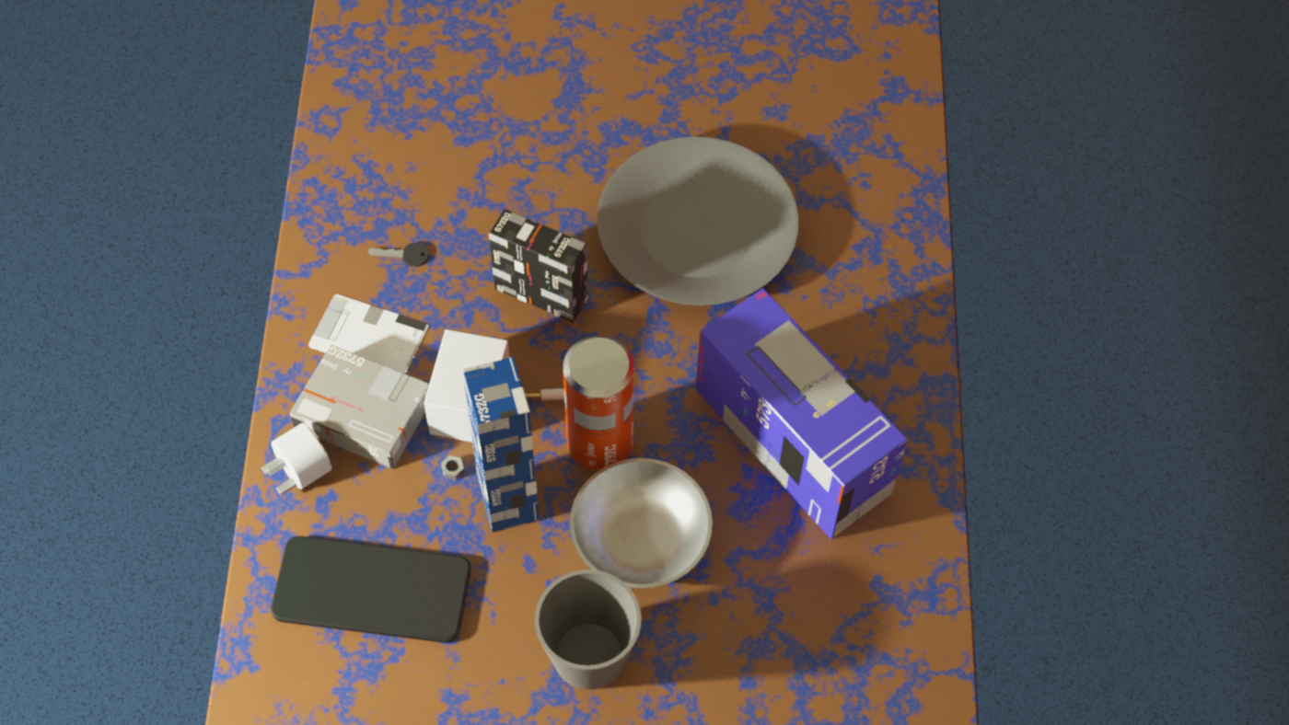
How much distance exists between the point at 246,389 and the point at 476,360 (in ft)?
3.476

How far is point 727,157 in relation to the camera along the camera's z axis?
1.655 meters

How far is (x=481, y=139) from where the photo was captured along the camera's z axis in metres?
1.681

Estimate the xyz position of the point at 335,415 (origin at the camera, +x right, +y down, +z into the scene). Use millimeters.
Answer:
(-246, 42, 1514)

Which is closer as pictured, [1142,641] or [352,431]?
[352,431]

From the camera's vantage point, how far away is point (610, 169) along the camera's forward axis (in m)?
1.667

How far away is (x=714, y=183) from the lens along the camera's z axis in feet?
5.430

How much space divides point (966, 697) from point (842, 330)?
329 mm

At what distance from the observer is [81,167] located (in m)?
2.663

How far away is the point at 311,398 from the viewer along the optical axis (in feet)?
4.989

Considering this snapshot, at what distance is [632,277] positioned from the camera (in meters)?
1.590

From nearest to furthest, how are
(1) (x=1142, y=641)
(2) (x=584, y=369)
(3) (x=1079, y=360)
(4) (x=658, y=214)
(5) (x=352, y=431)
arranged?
1. (2) (x=584, y=369)
2. (5) (x=352, y=431)
3. (4) (x=658, y=214)
4. (1) (x=1142, y=641)
5. (3) (x=1079, y=360)

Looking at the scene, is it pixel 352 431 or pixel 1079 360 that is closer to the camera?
pixel 352 431

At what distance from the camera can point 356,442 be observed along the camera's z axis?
150.6 centimetres

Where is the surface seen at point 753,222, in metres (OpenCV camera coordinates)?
(0.094, -0.121, 1.636)

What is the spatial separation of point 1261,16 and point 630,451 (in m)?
1.700

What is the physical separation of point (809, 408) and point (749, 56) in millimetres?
425

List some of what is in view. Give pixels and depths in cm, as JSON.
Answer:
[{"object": "plate", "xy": [697, 221], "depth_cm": 163.7}, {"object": "card", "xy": [369, 333], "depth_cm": 158.2}]
